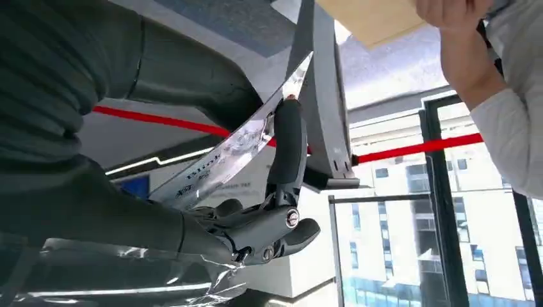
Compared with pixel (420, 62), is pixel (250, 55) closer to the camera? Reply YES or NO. YES
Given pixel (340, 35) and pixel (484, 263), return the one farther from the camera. Pixel (484, 263)
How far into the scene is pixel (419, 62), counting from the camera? 7.7 feet
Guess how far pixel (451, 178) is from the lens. 9.4 feet
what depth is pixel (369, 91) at 9.6 feet
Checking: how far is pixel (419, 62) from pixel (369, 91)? 2.1 feet
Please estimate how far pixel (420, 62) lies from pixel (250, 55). 4.8 feet
